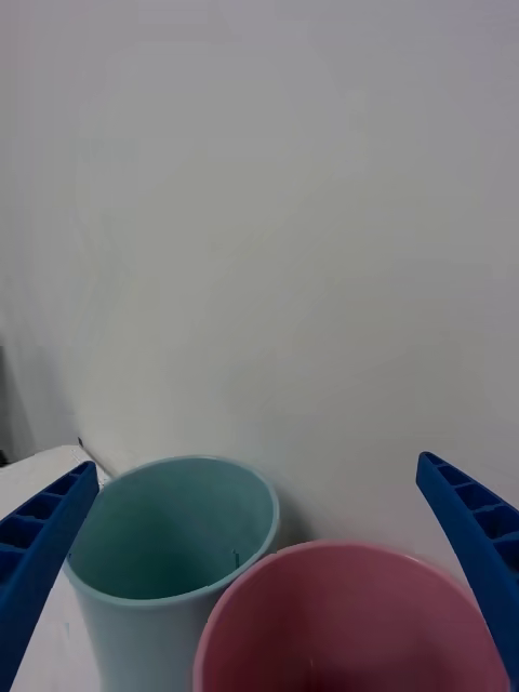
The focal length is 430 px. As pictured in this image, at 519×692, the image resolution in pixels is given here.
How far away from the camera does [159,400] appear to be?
1.803 ft

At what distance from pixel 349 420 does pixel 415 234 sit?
0.449 ft

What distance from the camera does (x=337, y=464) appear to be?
0.33m

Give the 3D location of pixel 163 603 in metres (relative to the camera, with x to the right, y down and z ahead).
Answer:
(-0.055, 0.154, 0.254)

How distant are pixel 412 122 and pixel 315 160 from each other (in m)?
0.07

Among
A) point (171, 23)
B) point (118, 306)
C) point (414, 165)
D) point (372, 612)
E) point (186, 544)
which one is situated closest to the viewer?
point (414, 165)

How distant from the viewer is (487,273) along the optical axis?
21.2 centimetres

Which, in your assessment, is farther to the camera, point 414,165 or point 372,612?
point 372,612

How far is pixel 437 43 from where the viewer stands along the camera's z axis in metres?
0.20

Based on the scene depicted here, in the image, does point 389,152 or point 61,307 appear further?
point 61,307

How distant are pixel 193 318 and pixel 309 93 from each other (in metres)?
0.23

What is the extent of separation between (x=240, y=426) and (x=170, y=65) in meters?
0.33

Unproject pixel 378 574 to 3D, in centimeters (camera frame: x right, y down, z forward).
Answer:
(8.3, 15.2, 28.4)

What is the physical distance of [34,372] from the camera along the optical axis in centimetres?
111.3

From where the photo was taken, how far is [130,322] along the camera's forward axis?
1.841 feet

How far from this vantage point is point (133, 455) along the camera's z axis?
2.221 feet

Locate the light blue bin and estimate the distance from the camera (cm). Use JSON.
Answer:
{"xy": [174, 551], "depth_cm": 41.7}

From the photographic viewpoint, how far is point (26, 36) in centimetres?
60.3
